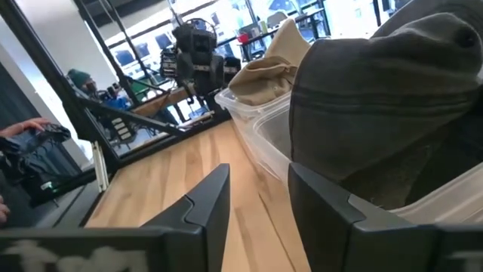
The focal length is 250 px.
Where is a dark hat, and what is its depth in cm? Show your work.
Pixel: (392, 90)
Edge pixels: (316, 42), (456, 118)
Size in pixels = sqrt((456 - 316)**2 + (118 - 42)**2) = 159 px
Real size ~ 9.5 cm
Depth = focal length * real size / size in pixels = 250 * 9.5 / 159 = 14.9 cm
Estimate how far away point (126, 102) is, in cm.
214.9
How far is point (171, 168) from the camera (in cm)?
61.5
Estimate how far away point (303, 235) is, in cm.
8.8
